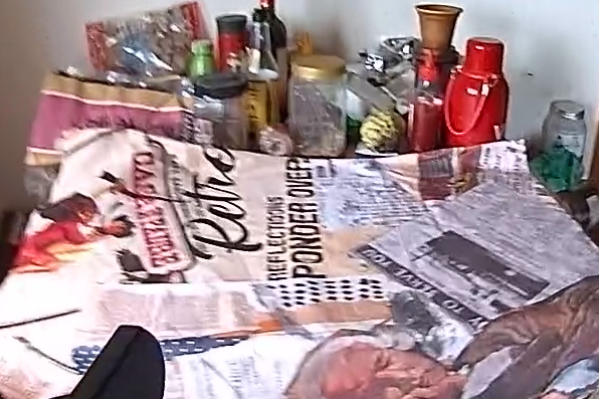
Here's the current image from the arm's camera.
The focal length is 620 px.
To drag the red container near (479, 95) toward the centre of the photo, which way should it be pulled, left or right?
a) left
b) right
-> a) left
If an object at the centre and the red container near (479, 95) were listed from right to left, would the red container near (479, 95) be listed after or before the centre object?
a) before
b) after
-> a) before
